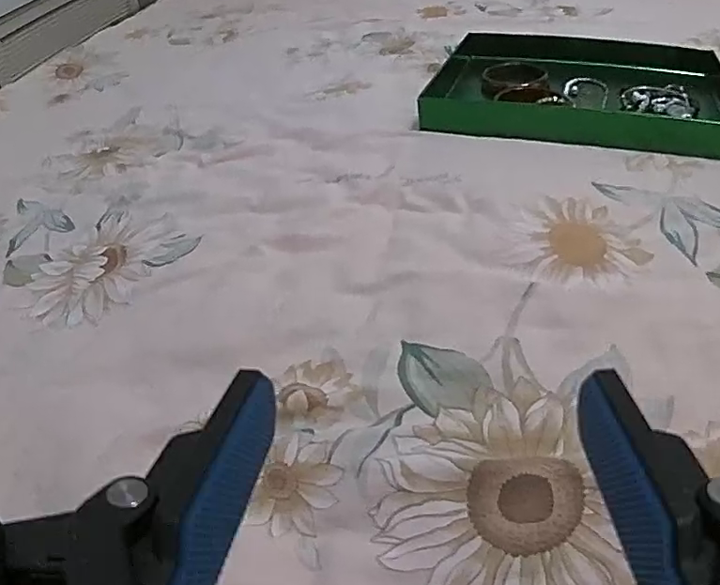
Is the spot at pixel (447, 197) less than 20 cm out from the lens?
no
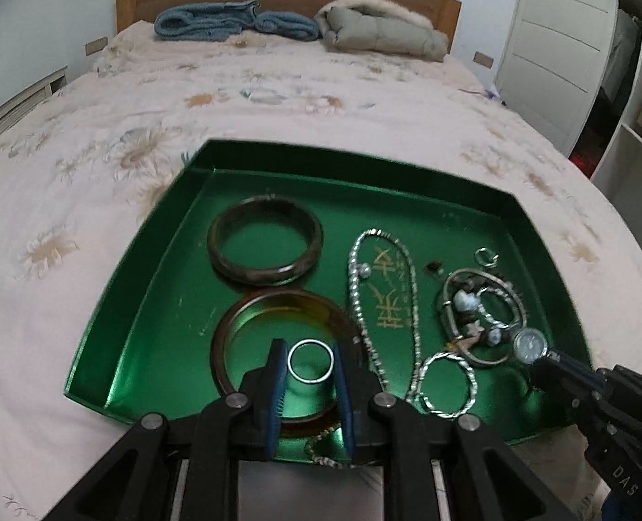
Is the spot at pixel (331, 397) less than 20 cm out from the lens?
yes
